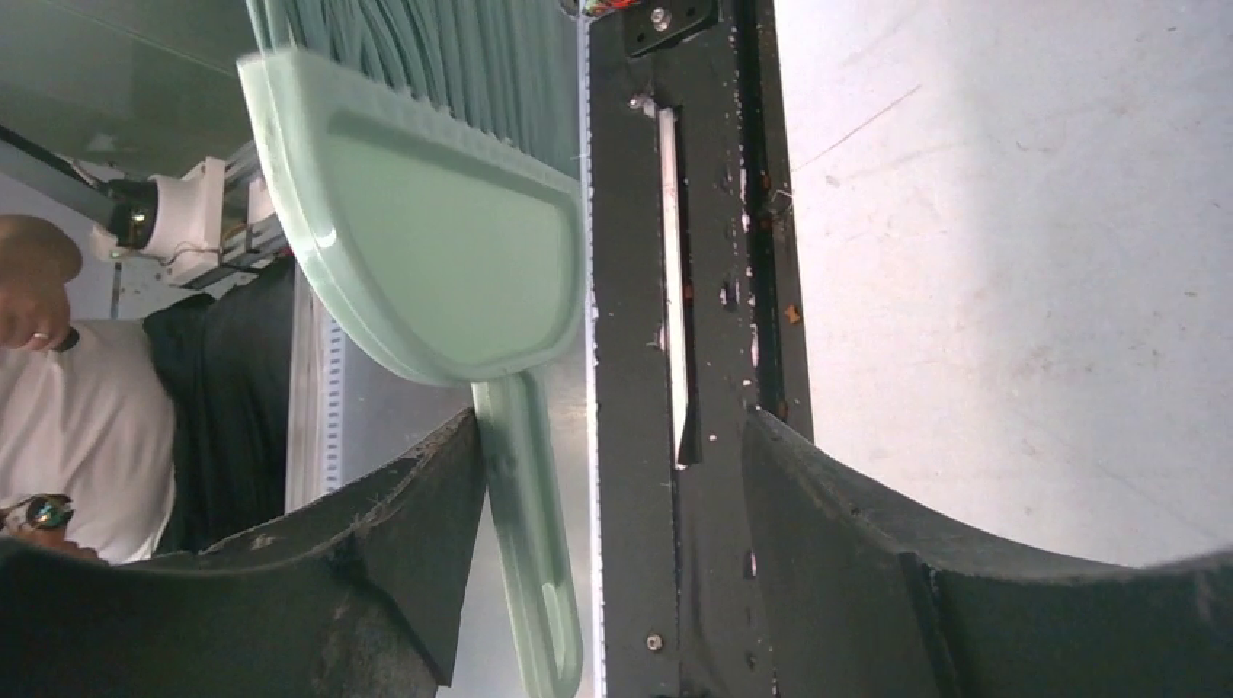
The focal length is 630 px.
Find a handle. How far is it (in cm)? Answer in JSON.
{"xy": [511, 407], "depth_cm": 13.6}
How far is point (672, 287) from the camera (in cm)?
39.6
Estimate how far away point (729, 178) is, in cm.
38.0
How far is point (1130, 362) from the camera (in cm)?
25.4
